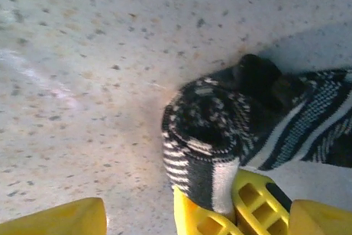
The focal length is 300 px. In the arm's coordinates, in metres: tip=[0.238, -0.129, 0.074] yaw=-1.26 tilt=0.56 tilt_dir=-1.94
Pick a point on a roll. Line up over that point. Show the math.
Roll: pixel (204, 128)
Going straight down, the gripper lands at: (134, 86)
Offset right in the image ≈ 0.022 m
Offset up in the image ≈ -0.010 m
Image right, in the arm's axes = (cos(yaw), sin(yaw)) = (cos(-1.26), sin(-1.26)) = (0.306, -0.952)
Image up, in the arm's axes = (-sin(yaw), cos(yaw)) = (0.952, 0.306)
Move = offset right × image right + offset up × image up = 0.022 × (0.306, -0.952) + (-0.010) × (0.952, 0.306) = (-0.003, -0.024) m
Goal = tip + move = (0.238, -0.129) + (-0.003, -0.024) = (0.235, -0.153) m
Distance to move = √((-0.003)² + (-0.024)²) = 0.024 m
Lined up before moving (within 0.02 m)? 0.024 ≥ 0.02, so no
